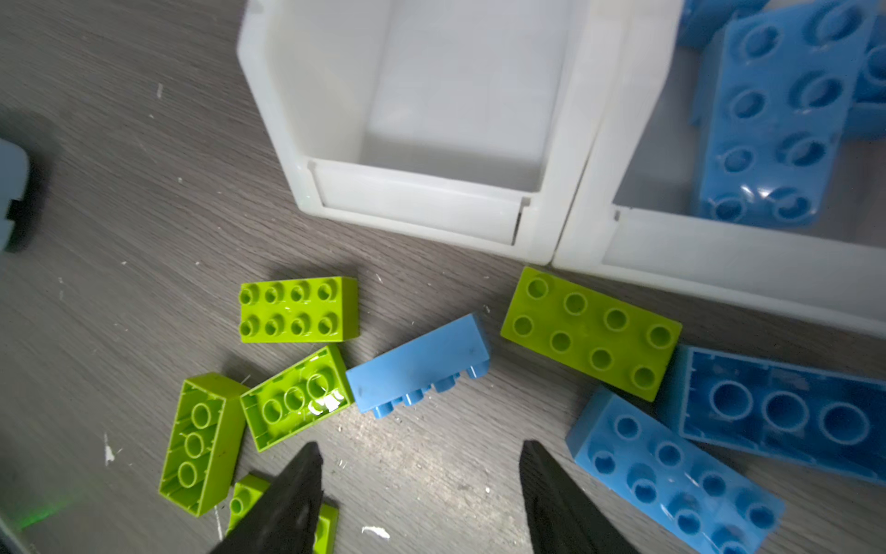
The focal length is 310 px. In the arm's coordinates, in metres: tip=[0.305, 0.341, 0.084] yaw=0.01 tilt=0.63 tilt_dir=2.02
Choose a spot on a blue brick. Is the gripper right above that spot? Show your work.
Blue brick: at (416, 365)
Spot straight below the gripper: (460, 396)
Gap right in the picture ≈ -0.013 m
Gap up in the picture ≈ 0.019 m
Picture right, in the arm's axes = (cos(yaw), sin(yaw)) = (cos(0.01), sin(0.01)) = (1.000, 0.010)
Picture up, in the arm's axes = (-sin(yaw), cos(yaw)) = (-0.010, 1.000)
Move = gap right · picture right + gap up · picture up = -0.013 · (1.000, 0.010) + 0.019 · (-0.010, 1.000) = (-0.013, 0.019) m
Goal = tip + move = (0.305, 0.341) + (-0.013, 0.019) = (0.292, 0.360) m
Length of the move = √((-0.013)² + 0.019²) = 0.023 m
Lined up (within 0.02 m)? 0.023 ≥ 0.02, so no
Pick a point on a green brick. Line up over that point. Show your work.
Green brick: at (294, 398)
Spot straight below the gripper: (460, 396)
Gap right in the picture ≈ -0.092 m
Gap up in the picture ≈ -0.005 m
Picture right, in the arm's axes = (cos(yaw), sin(yaw)) = (cos(0.01), sin(0.01)) = (1.000, 0.010)
Picture up, in the arm's axes = (-sin(yaw), cos(yaw)) = (-0.010, 1.000)
Move = gap right · picture right + gap up · picture up = -0.092 · (1.000, 0.010) + (-0.005) · (-0.010, 1.000) = (-0.092, -0.006) m
Goal = tip + move = (0.305, 0.341) + (-0.092, -0.006) = (0.213, 0.335) m
Length of the move = √((-0.092)² + (-0.006)²) = 0.092 m
Lined up before the move (within 0.02 m)? 0.092 ≥ 0.02, so no
